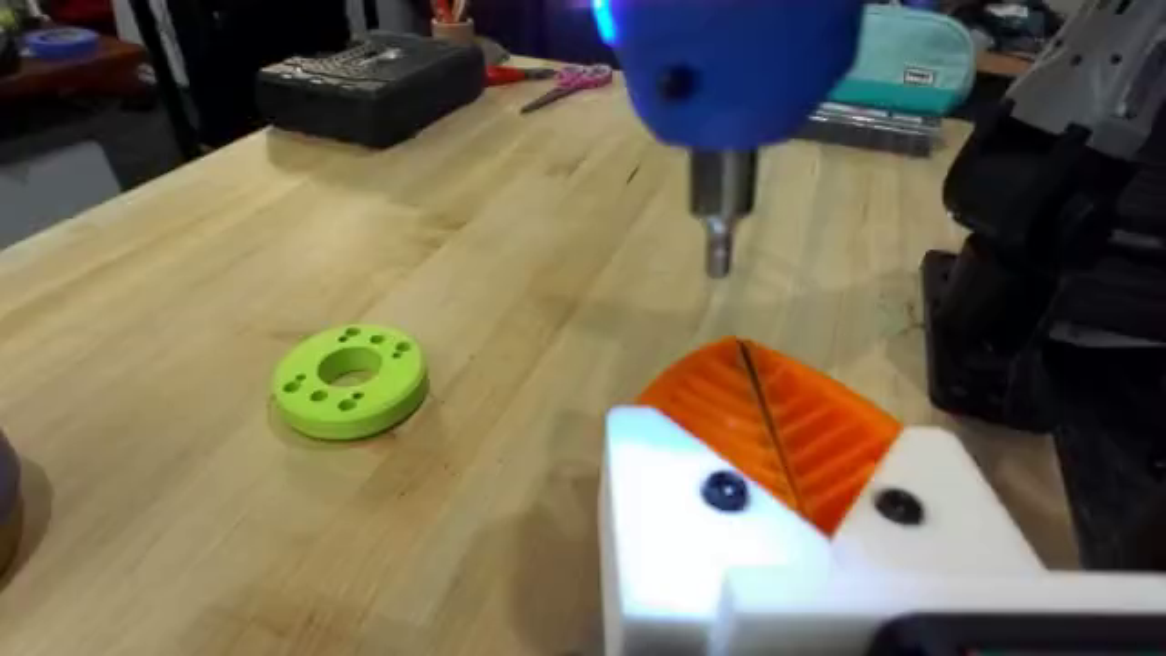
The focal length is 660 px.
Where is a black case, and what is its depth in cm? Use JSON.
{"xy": [367, 93], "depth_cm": 68.7}
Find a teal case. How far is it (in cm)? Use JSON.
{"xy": [913, 73], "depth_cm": 72.0}
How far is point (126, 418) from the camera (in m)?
0.390
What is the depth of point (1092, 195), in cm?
35.0
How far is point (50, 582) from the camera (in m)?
0.307
